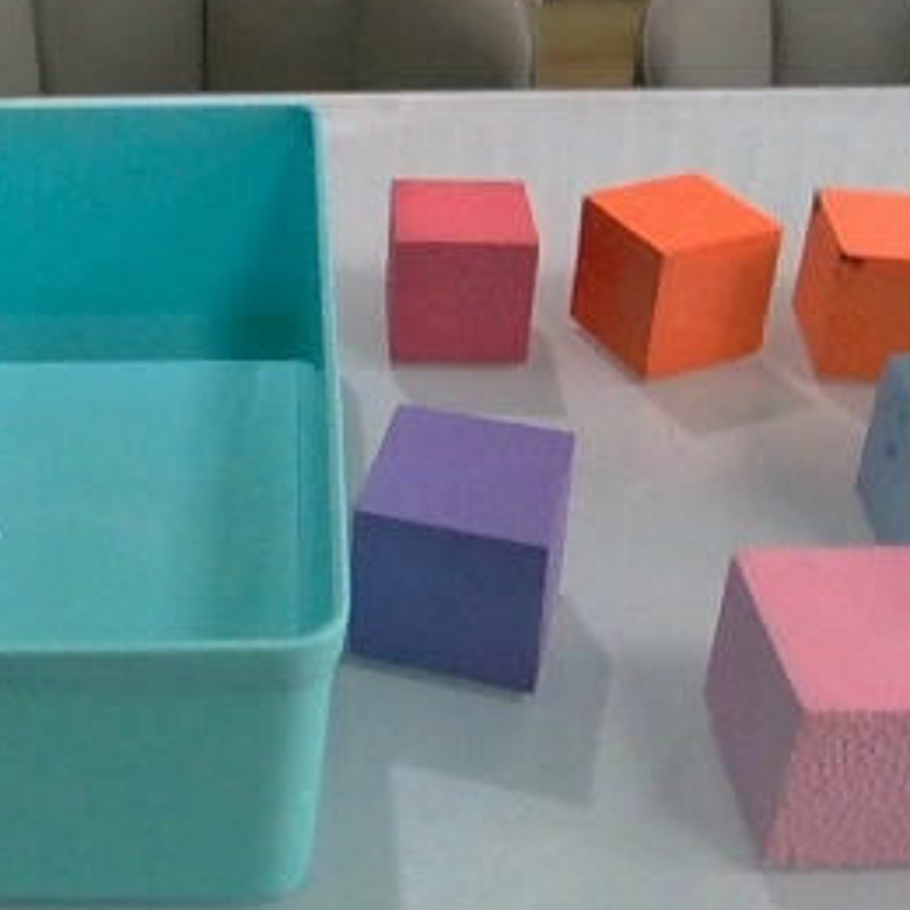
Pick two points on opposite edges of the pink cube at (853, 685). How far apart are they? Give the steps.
Actual size ≈ 8.4 cm
Edge pixels: (849, 548), (859, 866)
Size in the image = √((859 - 849)² + (866 - 548)²) = 318 px
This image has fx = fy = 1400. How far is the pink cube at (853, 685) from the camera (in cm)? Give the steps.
Depth = focal length × actual size / size in the image = 1400 × 8.4 / 318 = 37.0 cm
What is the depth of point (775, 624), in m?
0.369
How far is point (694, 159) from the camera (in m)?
0.782
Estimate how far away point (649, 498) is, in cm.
52.1
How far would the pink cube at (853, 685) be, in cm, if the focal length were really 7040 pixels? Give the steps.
Depth = focal length × actual size / size in the image = 7040 × 8.4 / 318 = 186.0 cm
